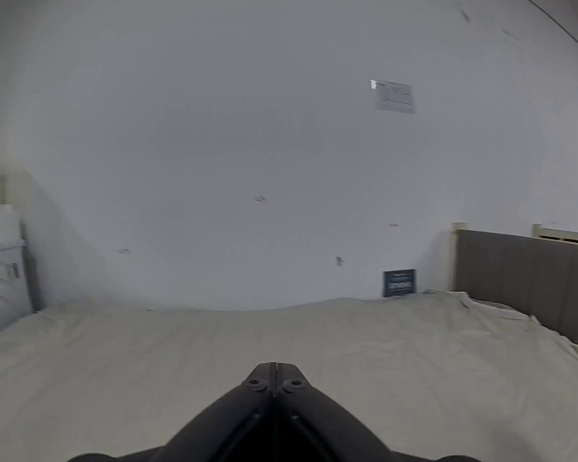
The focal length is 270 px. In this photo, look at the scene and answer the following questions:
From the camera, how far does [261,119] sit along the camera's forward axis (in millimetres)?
1114

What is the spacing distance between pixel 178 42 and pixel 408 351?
5.201 feet

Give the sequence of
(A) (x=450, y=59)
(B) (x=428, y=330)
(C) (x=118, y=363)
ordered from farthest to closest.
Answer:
(A) (x=450, y=59) > (B) (x=428, y=330) > (C) (x=118, y=363)

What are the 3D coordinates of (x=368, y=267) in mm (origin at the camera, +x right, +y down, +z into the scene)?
(369, 164, 1197)

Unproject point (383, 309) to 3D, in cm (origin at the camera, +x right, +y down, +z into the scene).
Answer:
(38.2, 31.0, 100.4)

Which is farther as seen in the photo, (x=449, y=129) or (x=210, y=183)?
(x=449, y=129)

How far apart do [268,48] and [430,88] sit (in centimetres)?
84.7

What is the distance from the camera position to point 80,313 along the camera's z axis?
891 mm

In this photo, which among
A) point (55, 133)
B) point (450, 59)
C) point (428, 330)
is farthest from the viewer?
point (450, 59)

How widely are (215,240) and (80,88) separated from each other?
111.9 cm

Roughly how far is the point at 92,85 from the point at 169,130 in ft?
1.856

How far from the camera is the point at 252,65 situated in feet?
3.586

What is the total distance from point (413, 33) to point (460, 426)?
1722 mm

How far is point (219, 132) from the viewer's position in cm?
109.9

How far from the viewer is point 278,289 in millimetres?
1158

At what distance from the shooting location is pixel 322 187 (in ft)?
3.793

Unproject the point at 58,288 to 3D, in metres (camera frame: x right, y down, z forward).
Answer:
(-1.219, 0.283, 1.048)

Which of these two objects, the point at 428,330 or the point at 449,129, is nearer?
the point at 428,330

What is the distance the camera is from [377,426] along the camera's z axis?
39.3cm

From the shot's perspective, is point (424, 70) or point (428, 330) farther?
point (424, 70)

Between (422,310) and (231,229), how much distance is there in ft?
2.789

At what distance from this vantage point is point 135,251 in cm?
108.8

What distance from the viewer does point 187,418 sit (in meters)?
0.411
